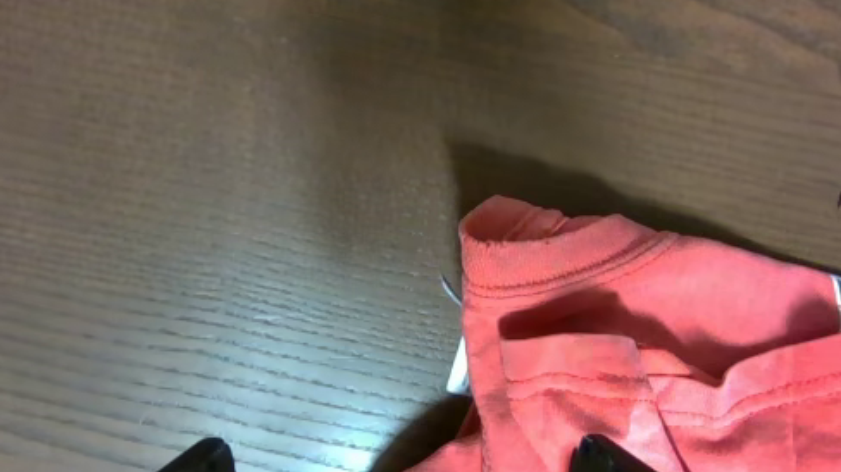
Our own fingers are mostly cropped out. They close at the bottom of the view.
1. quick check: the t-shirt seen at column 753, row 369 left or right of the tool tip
The answer is right.
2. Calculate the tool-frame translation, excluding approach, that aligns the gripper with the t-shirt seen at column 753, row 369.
You'd move 12.2 cm to the right and 4.4 cm down.
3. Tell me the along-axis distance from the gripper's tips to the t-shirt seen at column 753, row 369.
That'd be 8.7 cm.
